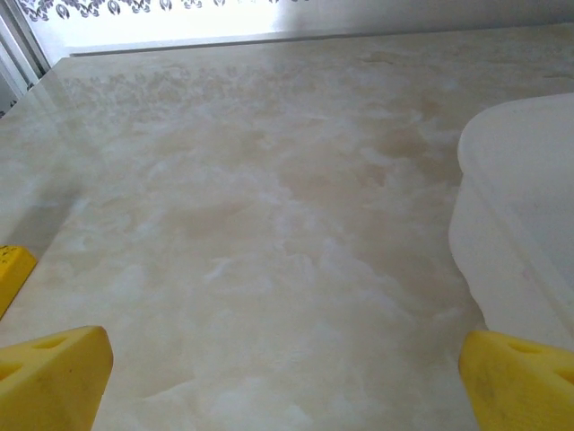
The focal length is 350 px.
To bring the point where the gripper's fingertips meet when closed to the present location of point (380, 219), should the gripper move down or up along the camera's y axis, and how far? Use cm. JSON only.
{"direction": "up", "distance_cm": 3.4}

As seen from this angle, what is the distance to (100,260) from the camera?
0.202 metres

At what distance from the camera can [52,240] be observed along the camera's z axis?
0.216 metres

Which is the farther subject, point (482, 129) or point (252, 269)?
point (252, 269)

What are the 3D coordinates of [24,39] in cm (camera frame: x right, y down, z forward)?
(-29.7, -20.7, 40.5)

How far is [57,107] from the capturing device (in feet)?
1.090

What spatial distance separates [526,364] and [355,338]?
94mm

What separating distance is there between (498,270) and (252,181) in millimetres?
152

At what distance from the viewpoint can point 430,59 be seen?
0.342 meters

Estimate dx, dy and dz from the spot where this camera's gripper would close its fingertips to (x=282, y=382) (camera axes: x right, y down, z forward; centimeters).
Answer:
(0.0, 3.6, 5.6)

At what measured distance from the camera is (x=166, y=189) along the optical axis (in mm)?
240

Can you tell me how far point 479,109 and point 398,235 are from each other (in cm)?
15.6

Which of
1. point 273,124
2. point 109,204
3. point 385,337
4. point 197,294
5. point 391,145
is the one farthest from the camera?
point 273,124

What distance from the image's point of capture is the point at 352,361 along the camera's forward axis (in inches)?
6.05

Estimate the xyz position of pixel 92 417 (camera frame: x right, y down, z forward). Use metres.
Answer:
(-0.048, 0.050, 0.088)

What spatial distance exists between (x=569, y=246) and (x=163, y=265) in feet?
0.713

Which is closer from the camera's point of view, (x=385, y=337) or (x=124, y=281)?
(x=385, y=337)

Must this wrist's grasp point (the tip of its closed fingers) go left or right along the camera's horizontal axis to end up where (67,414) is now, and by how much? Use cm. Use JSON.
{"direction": "left", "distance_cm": 4.9}

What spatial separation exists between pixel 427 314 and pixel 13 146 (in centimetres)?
33.4

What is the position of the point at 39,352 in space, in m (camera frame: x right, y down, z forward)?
(-0.053, 0.029, 0.076)

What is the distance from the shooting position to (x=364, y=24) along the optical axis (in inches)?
15.67

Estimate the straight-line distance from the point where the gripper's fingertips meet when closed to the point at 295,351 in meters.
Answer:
0.070

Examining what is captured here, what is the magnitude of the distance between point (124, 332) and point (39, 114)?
263 millimetres

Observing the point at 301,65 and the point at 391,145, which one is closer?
the point at 391,145

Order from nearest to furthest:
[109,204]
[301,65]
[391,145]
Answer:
[109,204] < [391,145] < [301,65]

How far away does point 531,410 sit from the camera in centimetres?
6.9

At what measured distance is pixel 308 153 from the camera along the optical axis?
0.254 metres
